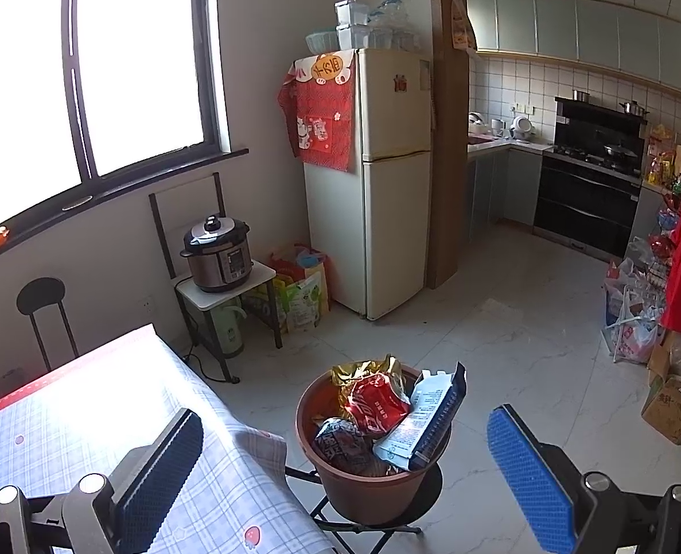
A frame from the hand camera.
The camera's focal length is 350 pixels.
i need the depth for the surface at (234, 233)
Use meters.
1.37 metres

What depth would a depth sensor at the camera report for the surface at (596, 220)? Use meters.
2.37 metres

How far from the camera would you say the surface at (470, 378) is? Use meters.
1.49 metres

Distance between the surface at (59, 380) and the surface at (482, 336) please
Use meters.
1.81 metres

